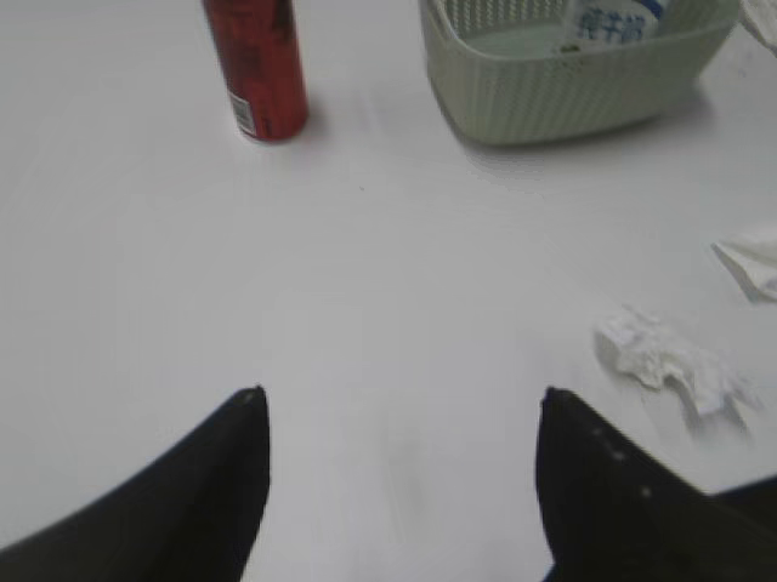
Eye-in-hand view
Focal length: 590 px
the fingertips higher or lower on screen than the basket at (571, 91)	lower
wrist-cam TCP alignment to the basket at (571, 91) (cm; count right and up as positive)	11.3, 4.8
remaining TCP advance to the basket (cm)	30.6
